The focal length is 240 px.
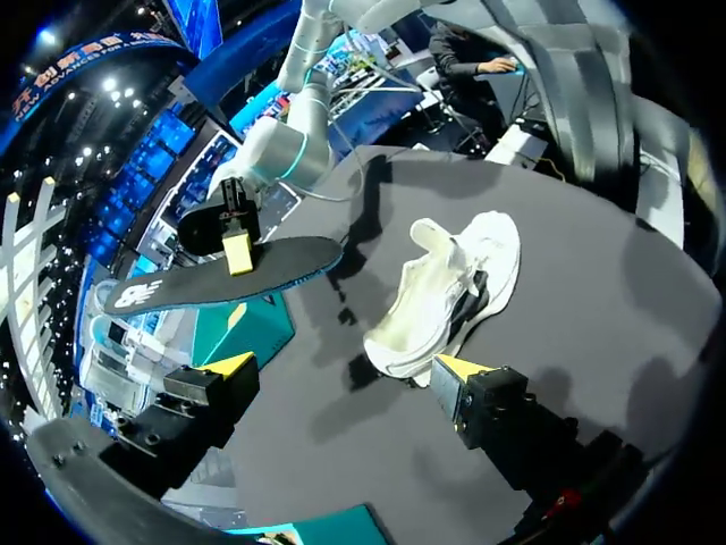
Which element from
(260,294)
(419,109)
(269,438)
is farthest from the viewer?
(419,109)

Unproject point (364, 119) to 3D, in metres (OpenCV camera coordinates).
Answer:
(0.100, -1.660, 2.252)

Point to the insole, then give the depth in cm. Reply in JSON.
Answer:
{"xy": [214, 279], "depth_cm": 18.6}

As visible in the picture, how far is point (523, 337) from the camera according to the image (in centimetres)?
25.2

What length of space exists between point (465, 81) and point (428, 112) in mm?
1677

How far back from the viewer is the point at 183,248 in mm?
253

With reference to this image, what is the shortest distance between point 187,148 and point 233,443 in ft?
21.283

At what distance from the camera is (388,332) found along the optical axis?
292mm

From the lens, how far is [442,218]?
17.90 inches

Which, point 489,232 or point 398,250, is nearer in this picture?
point 489,232

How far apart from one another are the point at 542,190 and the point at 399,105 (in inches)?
104.66

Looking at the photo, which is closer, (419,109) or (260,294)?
(260,294)

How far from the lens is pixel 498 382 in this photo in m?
0.066

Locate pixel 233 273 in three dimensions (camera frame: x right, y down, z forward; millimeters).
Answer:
(-108, 1, 192)

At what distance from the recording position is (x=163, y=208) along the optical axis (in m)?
4.677

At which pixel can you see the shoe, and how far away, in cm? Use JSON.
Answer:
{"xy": [448, 288], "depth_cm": 24.5}

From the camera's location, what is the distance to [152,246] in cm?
482.6

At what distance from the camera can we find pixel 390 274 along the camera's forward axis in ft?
1.527

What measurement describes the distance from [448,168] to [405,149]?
0.247 m
